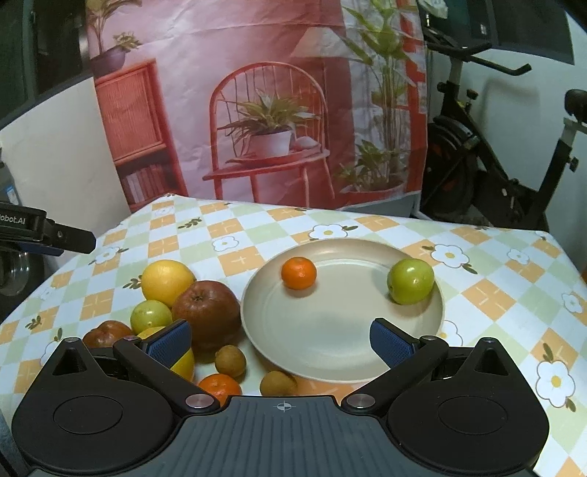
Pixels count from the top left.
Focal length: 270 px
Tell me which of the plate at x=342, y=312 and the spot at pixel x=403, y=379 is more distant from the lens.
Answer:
The plate at x=342, y=312.
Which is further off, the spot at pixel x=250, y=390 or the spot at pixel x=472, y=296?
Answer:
The spot at pixel x=472, y=296.
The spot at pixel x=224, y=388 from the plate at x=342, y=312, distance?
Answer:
Roughly 138 millimetres.
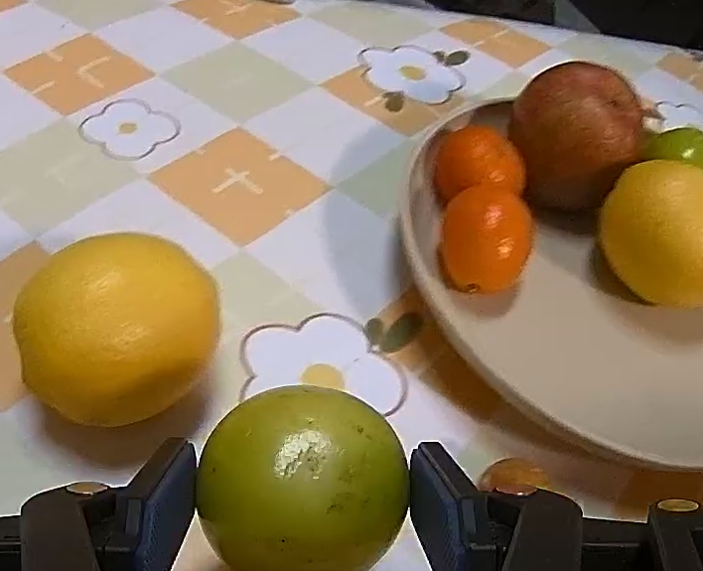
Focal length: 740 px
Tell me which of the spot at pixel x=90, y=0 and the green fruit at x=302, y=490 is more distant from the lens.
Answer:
The spot at pixel x=90, y=0.
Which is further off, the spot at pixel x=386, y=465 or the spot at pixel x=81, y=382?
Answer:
The spot at pixel x=81, y=382.
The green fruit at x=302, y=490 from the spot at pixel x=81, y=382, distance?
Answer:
Roughly 83 millimetres.
